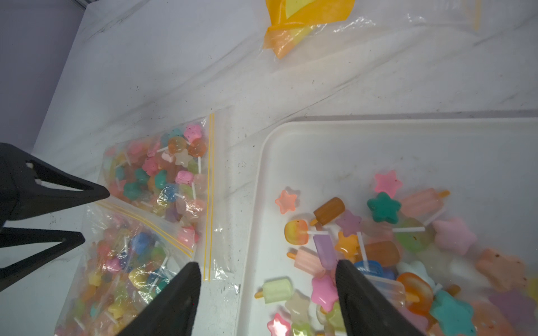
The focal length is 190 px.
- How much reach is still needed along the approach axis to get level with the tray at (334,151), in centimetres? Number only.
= 11.0
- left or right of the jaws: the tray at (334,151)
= right
